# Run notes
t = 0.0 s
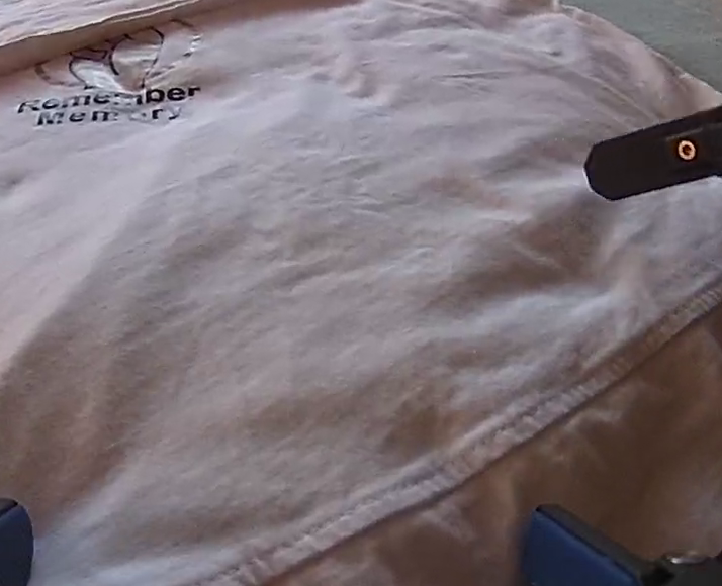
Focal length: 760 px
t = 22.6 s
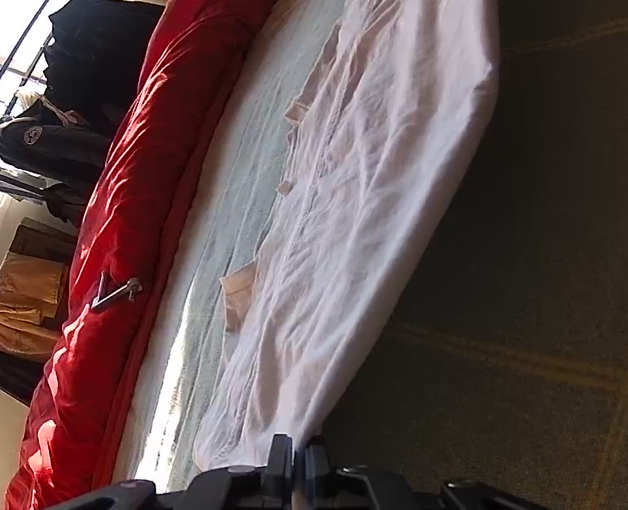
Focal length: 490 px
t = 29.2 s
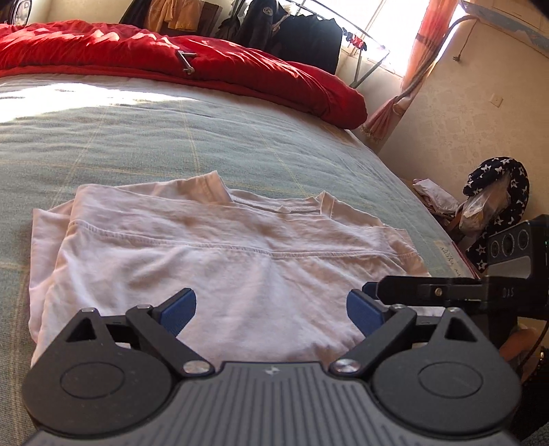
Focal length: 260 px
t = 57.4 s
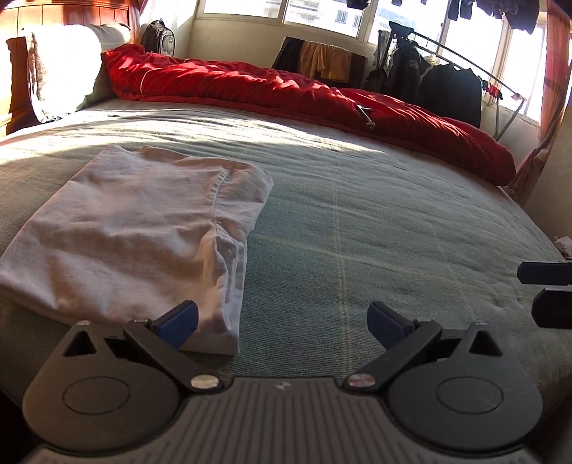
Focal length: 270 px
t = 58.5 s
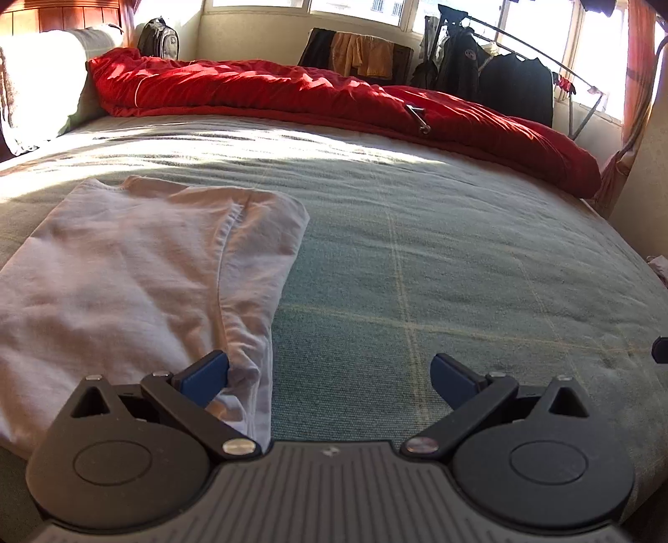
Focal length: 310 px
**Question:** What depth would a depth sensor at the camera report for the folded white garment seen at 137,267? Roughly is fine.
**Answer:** ~18 centimeters

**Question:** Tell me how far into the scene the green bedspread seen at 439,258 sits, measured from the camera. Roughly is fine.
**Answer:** ~29 centimeters

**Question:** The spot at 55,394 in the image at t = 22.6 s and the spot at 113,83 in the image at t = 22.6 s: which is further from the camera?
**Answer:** the spot at 113,83 in the image at t = 22.6 s

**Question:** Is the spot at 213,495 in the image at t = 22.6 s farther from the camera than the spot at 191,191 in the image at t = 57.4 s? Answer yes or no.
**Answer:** no

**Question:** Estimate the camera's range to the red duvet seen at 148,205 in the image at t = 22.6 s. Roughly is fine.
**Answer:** ~70 centimeters

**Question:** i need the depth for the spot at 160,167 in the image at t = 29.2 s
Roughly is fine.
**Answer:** ~30 centimeters

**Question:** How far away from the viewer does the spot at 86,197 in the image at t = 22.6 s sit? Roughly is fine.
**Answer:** ~155 centimeters

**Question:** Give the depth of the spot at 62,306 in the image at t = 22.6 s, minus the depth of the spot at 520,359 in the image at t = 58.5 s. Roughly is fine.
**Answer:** 134 centimeters

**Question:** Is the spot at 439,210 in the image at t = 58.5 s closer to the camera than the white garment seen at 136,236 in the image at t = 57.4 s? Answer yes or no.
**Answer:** no

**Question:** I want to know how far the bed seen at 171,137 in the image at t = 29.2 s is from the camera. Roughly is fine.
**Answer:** ~37 centimeters

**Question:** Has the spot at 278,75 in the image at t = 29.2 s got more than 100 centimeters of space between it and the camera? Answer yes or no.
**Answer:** no

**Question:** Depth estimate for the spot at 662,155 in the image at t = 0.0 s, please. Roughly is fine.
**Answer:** ~20 centimeters

